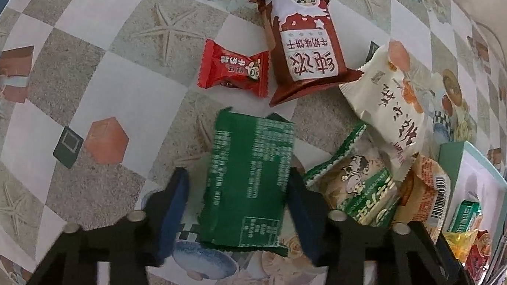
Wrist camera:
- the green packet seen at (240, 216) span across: 0.04 meters
